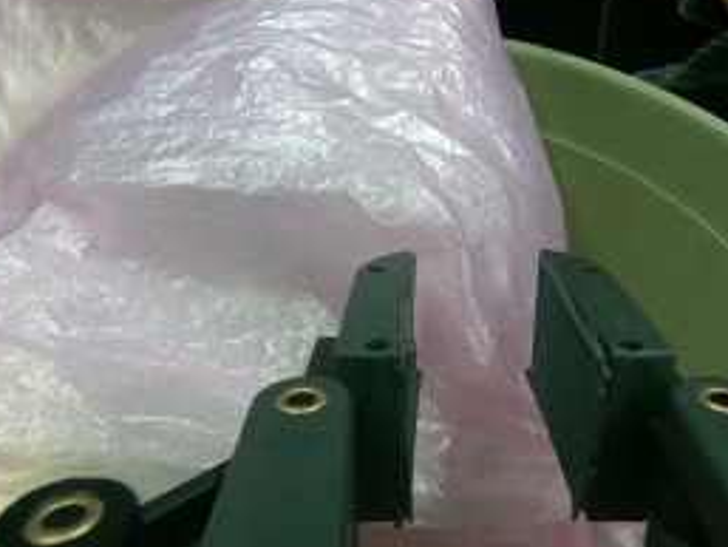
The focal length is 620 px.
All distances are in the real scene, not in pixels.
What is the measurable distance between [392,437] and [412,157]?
4.06 inches

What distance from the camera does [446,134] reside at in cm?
17.1

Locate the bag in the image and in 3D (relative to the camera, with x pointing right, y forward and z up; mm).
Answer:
(179, 199), at (-48, 168, 19)

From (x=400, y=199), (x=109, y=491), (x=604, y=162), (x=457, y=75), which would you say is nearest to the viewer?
(x=109, y=491)

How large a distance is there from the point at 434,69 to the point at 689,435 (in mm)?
142

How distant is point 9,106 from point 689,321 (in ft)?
0.819

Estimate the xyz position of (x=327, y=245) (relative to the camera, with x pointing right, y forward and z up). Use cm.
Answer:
(-0.9, 15.9, 0.7)

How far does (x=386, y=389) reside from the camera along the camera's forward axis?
76 millimetres

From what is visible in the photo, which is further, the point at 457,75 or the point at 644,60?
the point at 644,60

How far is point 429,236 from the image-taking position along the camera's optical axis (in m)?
0.152

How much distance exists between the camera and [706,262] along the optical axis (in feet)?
0.674

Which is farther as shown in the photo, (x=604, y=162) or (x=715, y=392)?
(x=604, y=162)

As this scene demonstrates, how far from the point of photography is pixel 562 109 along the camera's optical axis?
0.763ft

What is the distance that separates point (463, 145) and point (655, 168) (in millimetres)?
92

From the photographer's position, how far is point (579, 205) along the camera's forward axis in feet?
0.799

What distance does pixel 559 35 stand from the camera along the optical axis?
3.566ft

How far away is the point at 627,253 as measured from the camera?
0.766 feet

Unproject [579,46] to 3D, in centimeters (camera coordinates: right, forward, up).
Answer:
(39.2, 109.3, 41.1)
